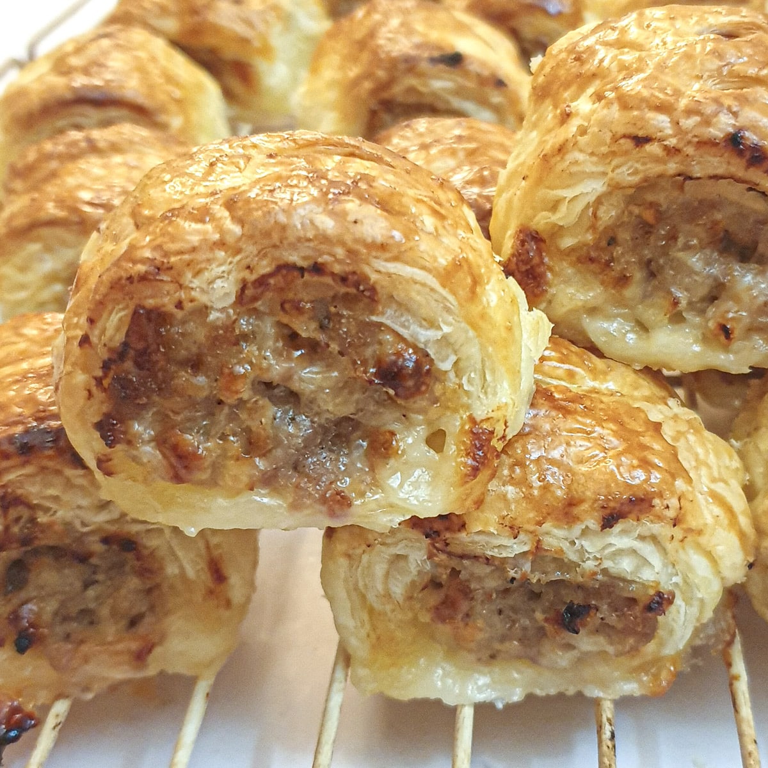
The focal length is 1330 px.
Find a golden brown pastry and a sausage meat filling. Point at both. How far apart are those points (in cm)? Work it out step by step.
Golden brown pastry: pixel (292, 342), depth ≈ 13.7 cm
Sausage meat filling: pixel (268, 390), depth ≈ 14.0 cm
Difference in the image plane ≈ 0.6 cm
Depth difference = 14.0 - 13.7 = 0.3 cm
Total distance = sqrt(difference in the image plane^2 + depth difference^2) = sqrt(0.6^2 + 0.3^2) = 0.7 cm
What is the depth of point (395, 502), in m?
0.14
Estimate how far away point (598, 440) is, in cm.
15.0
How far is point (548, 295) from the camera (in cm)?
16.0
